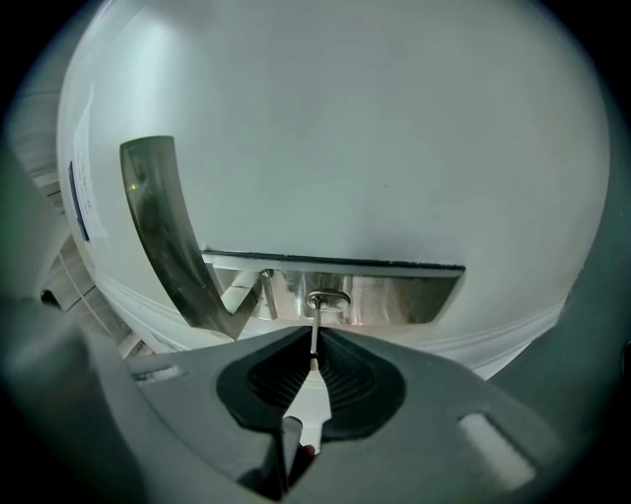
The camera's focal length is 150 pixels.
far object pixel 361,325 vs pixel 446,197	pixel 361,325
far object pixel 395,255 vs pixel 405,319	pixel 405,319
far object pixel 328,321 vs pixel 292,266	pixel 328,321
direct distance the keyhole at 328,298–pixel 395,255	2.6 inches
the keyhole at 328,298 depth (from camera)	5.0 inches
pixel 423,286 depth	4.4 inches
